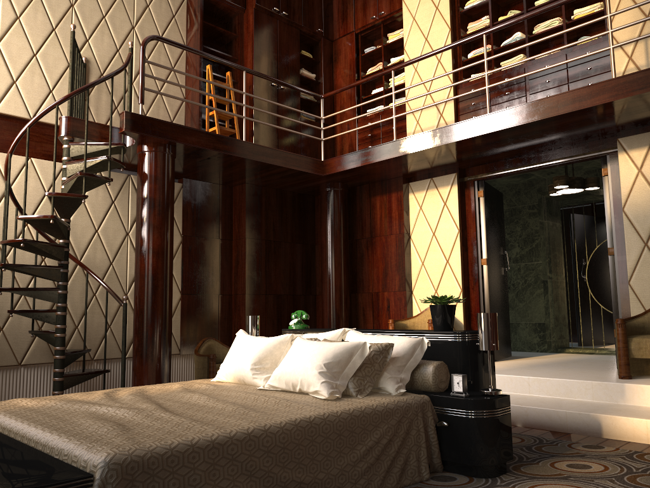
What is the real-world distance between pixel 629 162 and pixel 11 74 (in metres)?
5.20

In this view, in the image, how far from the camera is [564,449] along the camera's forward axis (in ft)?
10.2

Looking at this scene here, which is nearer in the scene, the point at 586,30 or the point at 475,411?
the point at 475,411

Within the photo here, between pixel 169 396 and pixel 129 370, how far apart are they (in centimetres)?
288

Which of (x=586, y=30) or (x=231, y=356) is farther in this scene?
(x=586, y=30)

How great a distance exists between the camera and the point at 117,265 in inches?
210

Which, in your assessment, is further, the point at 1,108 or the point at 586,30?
the point at 586,30

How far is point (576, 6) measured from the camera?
5287 millimetres

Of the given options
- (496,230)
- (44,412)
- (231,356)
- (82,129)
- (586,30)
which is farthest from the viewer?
(496,230)

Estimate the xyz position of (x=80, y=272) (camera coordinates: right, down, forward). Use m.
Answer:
(-2.20, 0.26, 5.08)

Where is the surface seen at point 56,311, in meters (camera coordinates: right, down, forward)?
(-2.09, 0.52, 4.38)

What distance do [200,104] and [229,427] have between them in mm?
3625

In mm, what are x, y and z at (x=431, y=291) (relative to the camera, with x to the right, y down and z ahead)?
(1090, 488, 5736)

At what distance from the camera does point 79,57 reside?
4.97 metres

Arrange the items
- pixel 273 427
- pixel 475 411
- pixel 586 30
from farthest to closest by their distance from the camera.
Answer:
pixel 586 30, pixel 475 411, pixel 273 427

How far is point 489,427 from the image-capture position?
2.60 m

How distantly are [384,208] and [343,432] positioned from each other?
409 centimetres

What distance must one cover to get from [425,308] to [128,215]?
3.10 meters

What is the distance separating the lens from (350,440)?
2.28 metres

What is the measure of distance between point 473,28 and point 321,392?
464 cm

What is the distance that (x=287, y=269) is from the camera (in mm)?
6518

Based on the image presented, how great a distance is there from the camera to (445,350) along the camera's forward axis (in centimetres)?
301

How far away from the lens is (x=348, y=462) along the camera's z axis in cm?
225
